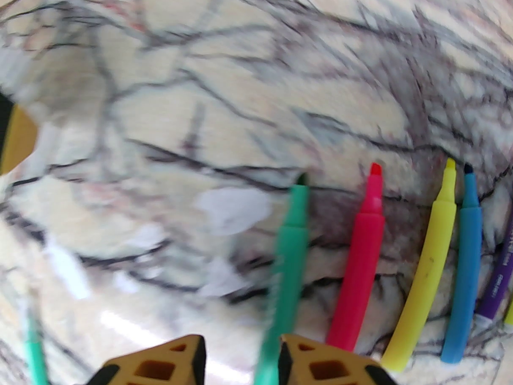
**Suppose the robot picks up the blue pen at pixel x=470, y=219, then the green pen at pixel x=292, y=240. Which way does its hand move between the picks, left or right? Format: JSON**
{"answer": "left"}

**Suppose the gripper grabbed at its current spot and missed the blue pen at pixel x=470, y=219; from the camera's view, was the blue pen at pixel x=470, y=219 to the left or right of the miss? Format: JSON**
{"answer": "right"}

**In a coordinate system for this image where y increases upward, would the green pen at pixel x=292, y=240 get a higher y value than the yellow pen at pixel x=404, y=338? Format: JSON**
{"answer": "yes"}

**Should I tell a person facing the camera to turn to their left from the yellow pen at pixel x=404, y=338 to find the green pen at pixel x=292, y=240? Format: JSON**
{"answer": "no"}

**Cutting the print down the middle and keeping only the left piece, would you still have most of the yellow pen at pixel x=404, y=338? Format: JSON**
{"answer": "no"}

